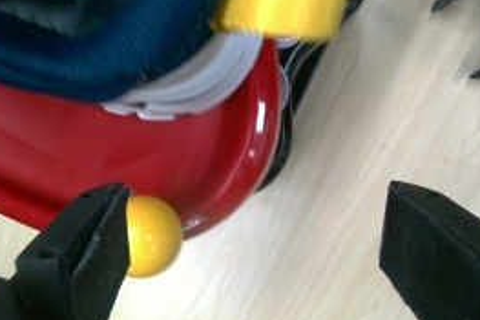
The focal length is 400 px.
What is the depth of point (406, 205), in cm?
8.9
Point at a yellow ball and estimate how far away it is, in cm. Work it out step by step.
Location: (154, 220)
Edges: (153, 197), (155, 272)
Span in pixels = sqrt((155 - 153)^2 + (272 - 197)^2) = 75 px
Real span ≈ 2.8 cm
Depth = focal length * real span / span in pixels = 400 * 2.8 / 75 = 14.9 cm
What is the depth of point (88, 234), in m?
0.077
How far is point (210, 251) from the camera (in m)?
0.497
